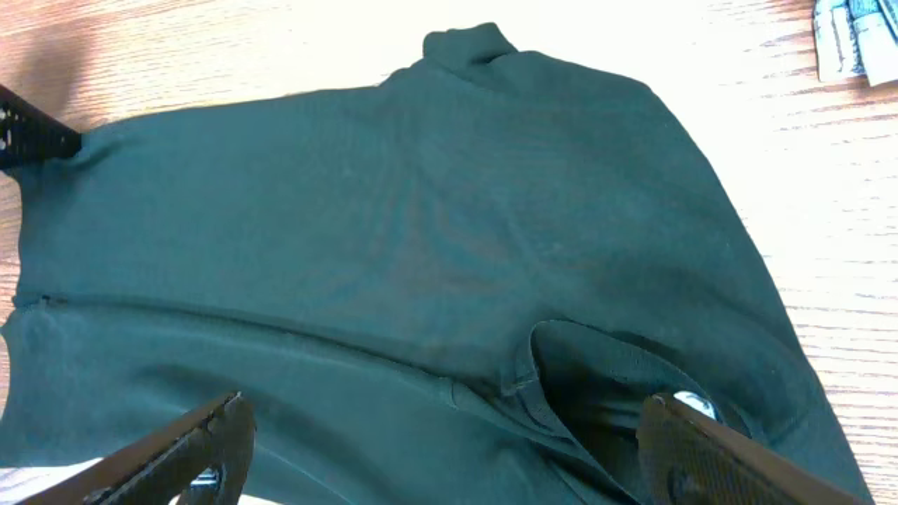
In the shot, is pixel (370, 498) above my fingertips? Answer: no
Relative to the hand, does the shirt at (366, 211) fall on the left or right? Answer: left
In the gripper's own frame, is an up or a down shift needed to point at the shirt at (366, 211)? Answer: down
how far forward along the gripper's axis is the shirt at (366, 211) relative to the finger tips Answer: 225mm
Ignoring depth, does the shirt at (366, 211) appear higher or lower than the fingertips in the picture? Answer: higher
